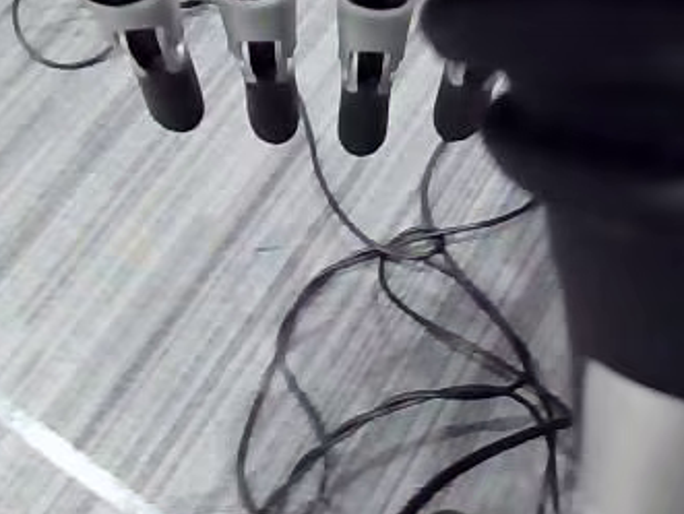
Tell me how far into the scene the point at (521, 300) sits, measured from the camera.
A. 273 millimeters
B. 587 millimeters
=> B
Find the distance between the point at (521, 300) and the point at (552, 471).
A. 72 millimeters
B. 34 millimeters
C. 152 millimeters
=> C
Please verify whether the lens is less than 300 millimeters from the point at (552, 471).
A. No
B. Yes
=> A
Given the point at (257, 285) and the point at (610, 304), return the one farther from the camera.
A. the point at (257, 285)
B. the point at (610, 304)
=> A
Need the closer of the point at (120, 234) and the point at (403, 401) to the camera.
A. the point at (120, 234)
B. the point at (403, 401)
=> B
